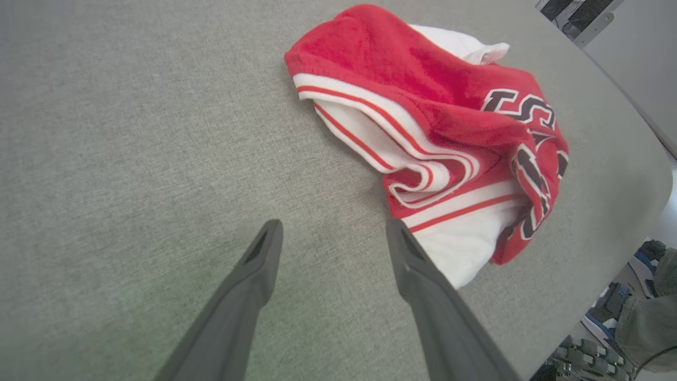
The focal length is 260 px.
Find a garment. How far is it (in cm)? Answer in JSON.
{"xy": [471, 162], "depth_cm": 15.0}
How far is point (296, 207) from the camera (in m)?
0.161
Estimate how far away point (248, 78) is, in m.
0.191
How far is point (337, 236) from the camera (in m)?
0.162
